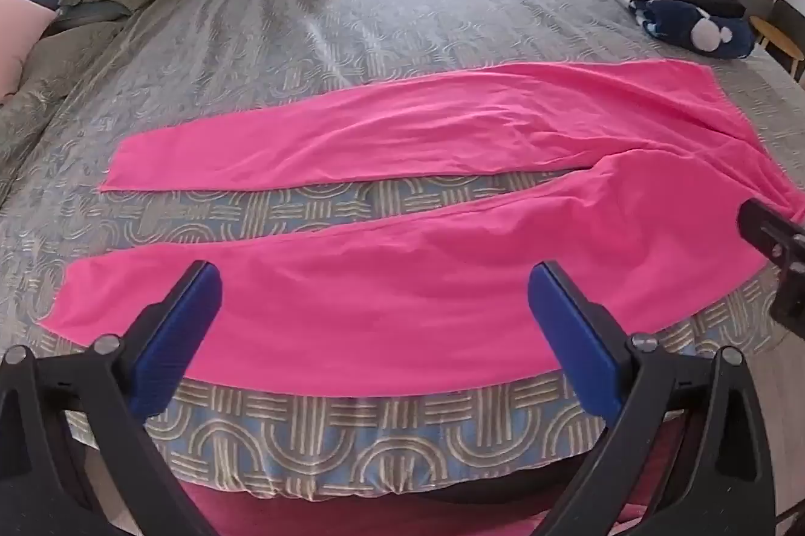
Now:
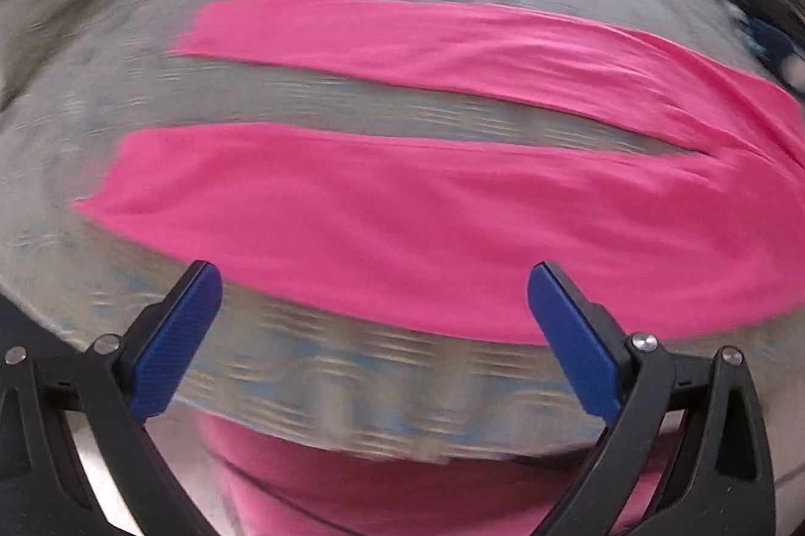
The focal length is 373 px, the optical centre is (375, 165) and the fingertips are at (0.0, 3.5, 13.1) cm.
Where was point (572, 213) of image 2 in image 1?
[425, 274]
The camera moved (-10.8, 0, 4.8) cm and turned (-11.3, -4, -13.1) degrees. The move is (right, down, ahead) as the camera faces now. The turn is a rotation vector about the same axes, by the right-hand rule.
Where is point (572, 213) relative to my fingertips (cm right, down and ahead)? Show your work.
Match in image 1: (425, 274)
Lens distortion: too large to triangulate
Depth: about 24.5 cm
Right of the camera: about 14.5 cm
Down from the camera: about 3.5 cm
From the fingertips = (right, down, depth) - fingertips = (14.5, 3.5, 24.5) - (0.0, 3.5, 13.1) = (14.5, 0.0, 11.4) cm
If I closed now, would that point be between the fingertips? no
